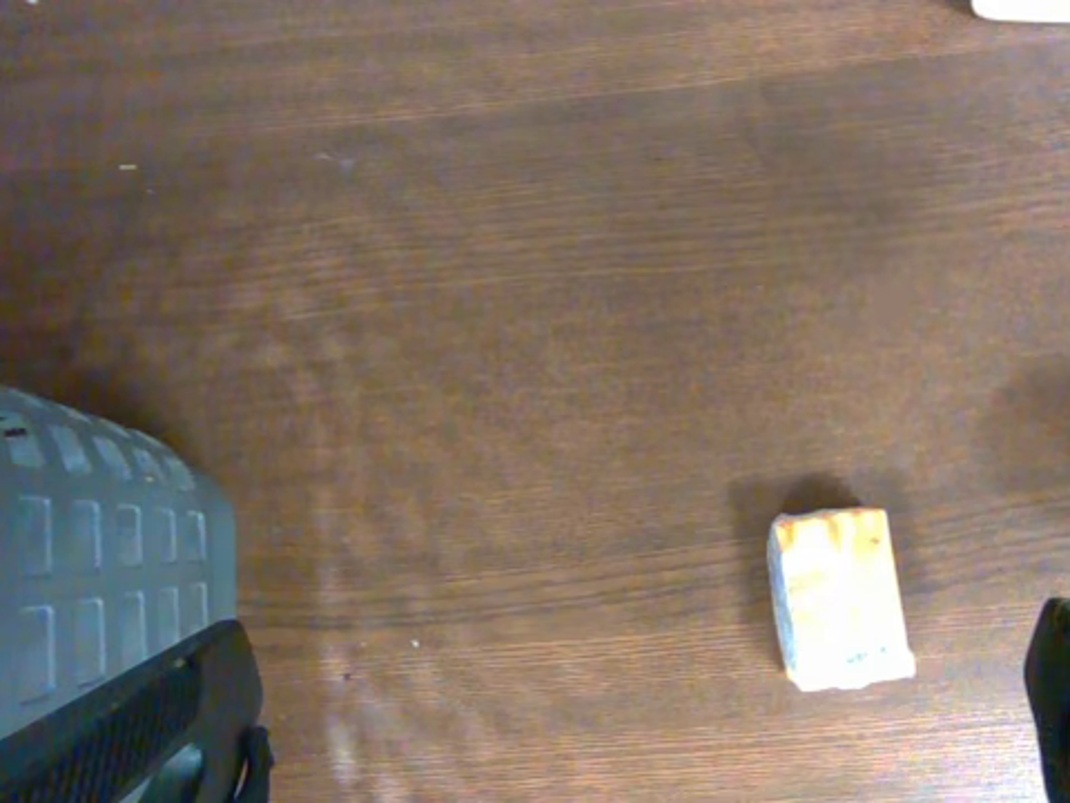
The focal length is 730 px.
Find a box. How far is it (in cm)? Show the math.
Position in the image: (837, 592)
Edges: (819, 510), (853, 688)
Size in the image = sqrt((853 - 819)**2 + (688 - 510)**2) = 181 px
Real size ~ 7.7 cm
Depth = focal length * real size / size in the image = 730 * 7.7 / 181 = 31.1 cm
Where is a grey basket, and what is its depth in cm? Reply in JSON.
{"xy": [45, 556], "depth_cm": 22.7}
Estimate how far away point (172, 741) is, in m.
0.08
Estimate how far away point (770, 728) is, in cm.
33.8
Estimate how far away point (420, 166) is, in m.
0.40
